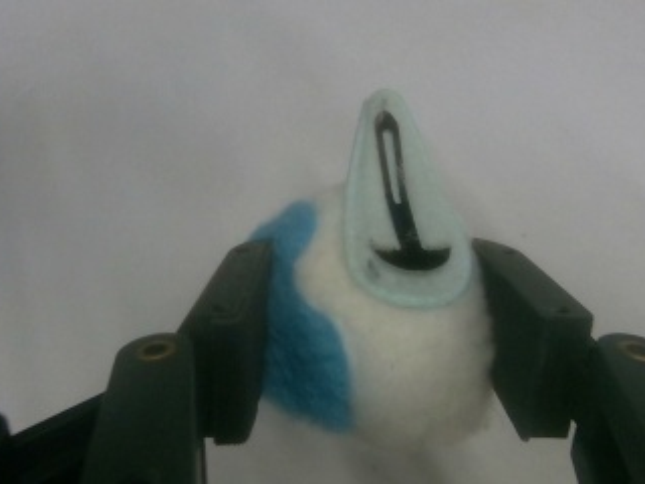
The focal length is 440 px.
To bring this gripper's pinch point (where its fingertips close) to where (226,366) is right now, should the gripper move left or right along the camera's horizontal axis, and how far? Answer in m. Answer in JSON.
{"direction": "left", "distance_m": 0.026}

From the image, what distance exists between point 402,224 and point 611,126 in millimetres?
159

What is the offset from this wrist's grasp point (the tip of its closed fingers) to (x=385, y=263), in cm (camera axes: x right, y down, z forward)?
(0.0, -0.5, -3.5)

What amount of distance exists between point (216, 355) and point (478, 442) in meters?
0.099

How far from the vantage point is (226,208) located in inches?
7.12

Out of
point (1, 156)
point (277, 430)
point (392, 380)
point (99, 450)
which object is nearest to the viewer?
point (99, 450)

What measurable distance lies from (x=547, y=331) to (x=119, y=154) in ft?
0.628

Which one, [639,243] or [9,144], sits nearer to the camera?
[639,243]

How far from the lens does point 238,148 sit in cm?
19.6

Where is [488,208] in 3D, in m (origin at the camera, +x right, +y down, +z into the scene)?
(0.065, -0.013, 0.171)

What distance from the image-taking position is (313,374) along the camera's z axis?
0.240ft

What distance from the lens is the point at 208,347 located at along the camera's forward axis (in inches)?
2.56

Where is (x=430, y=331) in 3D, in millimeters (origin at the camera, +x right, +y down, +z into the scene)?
(18, 15, 72)

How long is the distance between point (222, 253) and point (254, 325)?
0.104 m

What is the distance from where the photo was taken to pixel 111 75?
22.6cm

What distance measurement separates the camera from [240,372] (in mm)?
68

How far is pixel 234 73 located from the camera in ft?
0.724

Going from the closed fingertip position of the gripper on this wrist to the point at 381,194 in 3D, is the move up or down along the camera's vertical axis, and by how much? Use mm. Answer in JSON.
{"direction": "up", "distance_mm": 18}

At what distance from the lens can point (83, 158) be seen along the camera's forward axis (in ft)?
0.655

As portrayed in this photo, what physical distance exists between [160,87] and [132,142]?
36mm

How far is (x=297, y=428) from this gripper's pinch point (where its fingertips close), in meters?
0.057

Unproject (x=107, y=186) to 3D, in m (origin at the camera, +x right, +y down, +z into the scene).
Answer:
(-0.093, -0.024, 0.191)

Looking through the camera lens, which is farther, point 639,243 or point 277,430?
point 639,243

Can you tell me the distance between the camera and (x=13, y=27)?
25.1 centimetres

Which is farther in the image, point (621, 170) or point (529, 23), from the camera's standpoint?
point (529, 23)

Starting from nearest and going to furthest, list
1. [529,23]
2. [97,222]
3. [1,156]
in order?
[97,222] → [1,156] → [529,23]
